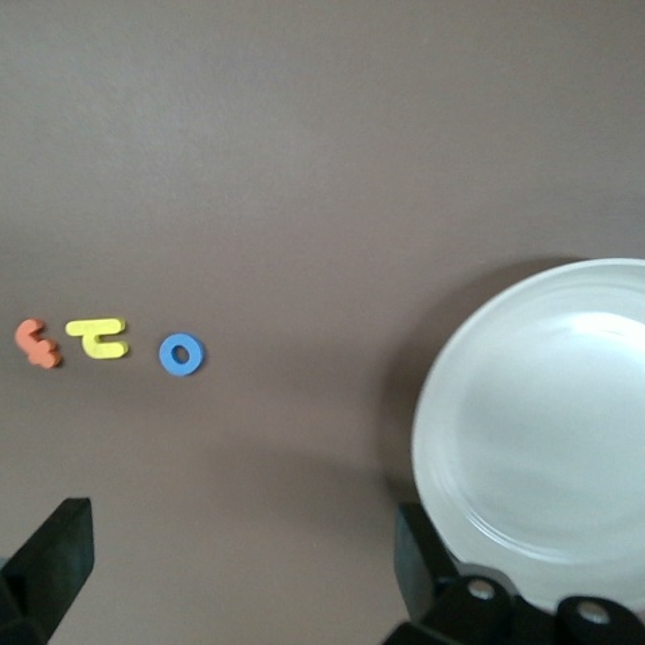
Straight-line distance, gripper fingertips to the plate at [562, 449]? 21.8 centimetres
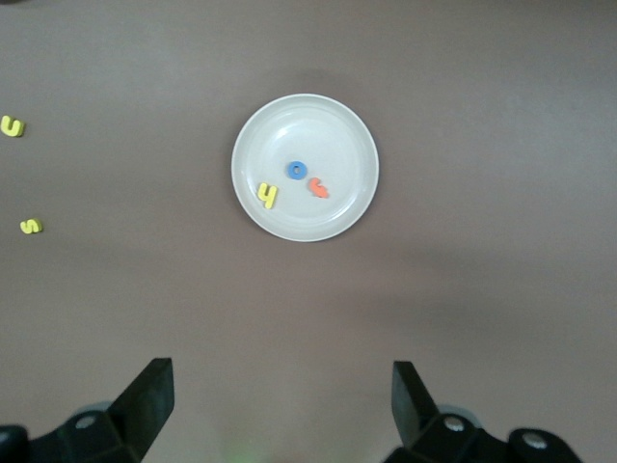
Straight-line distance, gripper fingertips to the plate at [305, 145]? 39.6 centimetres
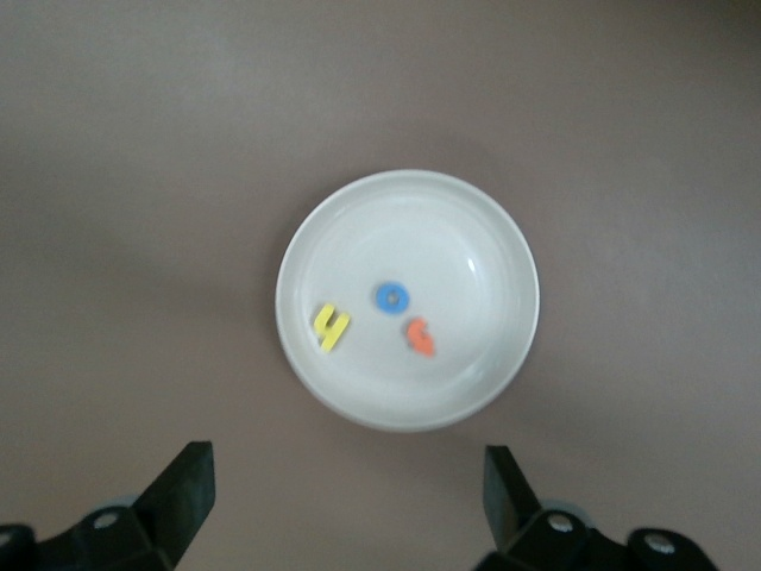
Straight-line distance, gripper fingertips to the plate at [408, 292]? 20.9 centimetres
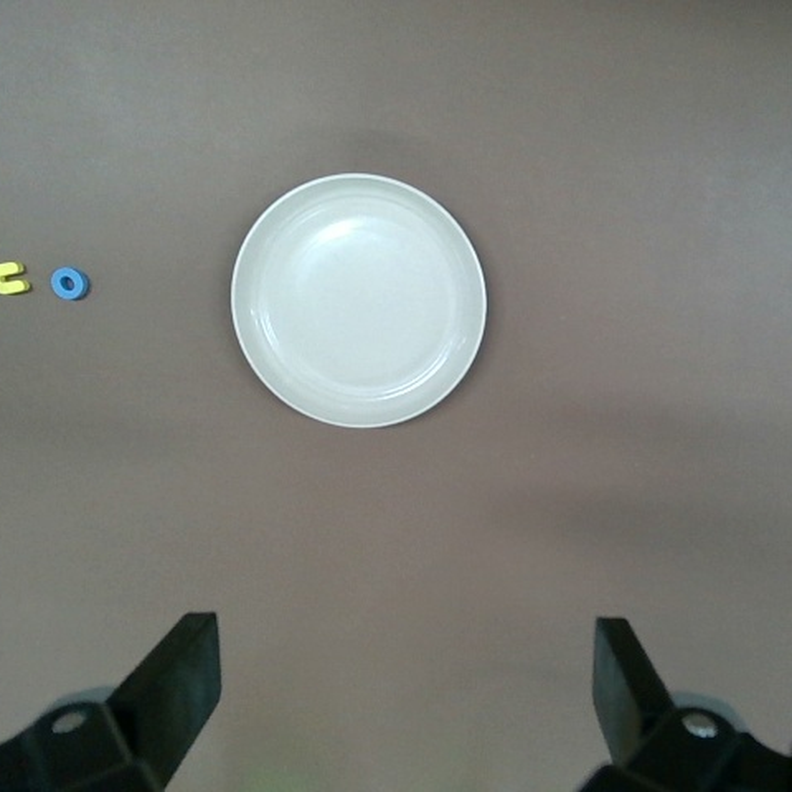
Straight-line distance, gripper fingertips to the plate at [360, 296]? 38.6 centimetres
